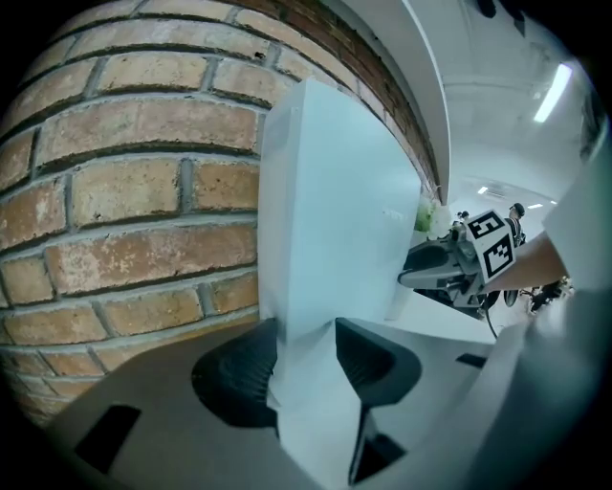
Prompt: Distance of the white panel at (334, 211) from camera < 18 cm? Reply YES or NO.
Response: YES

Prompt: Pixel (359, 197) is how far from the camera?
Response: 9.7 cm

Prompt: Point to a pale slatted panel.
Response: not found

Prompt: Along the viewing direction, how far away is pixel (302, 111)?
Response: 6.2 cm

